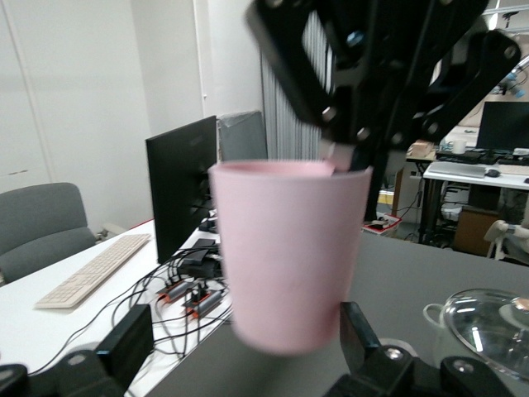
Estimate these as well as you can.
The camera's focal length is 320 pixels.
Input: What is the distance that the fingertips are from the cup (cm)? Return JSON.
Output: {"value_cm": 5.7}
